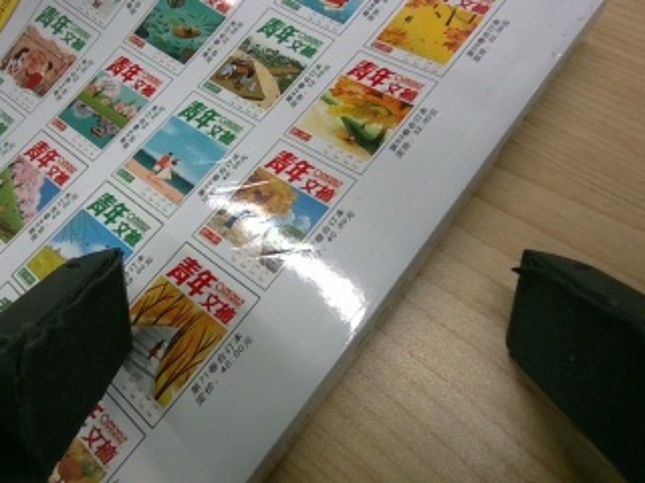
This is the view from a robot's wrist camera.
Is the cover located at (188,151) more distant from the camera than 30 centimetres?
No
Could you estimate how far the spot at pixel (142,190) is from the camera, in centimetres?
Approx. 11.3 centimetres
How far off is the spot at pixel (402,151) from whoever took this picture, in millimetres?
Approx. 109 millimetres
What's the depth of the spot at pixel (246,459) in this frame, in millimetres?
Approx. 83 millimetres
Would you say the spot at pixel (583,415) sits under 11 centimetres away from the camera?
Yes
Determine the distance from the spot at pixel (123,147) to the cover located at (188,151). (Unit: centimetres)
Approx. 2.0 centimetres
